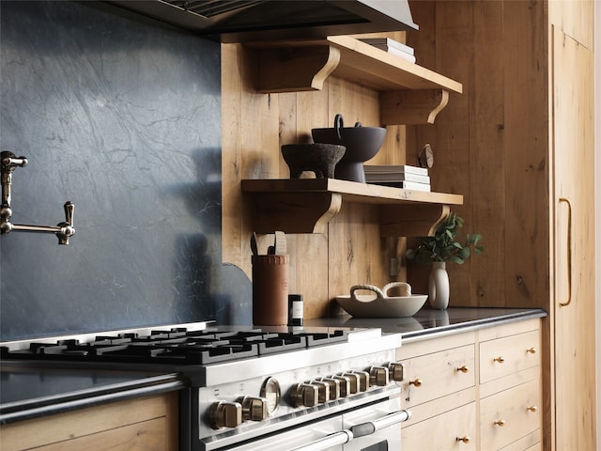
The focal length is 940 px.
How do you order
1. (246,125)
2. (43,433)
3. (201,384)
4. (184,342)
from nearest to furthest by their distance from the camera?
(43,433) → (201,384) → (184,342) → (246,125)

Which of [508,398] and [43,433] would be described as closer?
[43,433]

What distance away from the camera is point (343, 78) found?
11.3 ft

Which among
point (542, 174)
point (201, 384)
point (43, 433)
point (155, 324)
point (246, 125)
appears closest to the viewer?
point (43, 433)

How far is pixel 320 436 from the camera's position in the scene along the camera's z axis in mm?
2002

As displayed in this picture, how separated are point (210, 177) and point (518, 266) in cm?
165

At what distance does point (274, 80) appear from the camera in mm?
2898

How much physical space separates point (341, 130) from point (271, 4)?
65 centimetres

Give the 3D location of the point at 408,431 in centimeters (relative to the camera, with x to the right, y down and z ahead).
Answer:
(29, 57, 257)

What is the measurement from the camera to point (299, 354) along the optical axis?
6.36 ft

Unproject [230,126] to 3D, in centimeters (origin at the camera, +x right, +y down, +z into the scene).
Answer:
(-21, -29, 279)

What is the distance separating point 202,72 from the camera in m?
2.66

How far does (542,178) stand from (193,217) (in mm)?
1760

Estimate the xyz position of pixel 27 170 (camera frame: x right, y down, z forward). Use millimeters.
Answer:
(-596, -120, 2045)

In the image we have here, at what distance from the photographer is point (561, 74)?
3973mm

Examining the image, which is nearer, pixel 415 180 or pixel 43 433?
pixel 43 433

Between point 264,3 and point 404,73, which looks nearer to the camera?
point 264,3

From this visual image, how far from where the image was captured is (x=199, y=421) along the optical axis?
162cm

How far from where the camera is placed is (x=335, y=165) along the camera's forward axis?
9.87 feet

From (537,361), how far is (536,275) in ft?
1.15

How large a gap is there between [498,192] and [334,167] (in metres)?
1.20

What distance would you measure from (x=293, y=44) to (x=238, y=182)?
0.45 metres

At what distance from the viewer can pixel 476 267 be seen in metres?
3.91
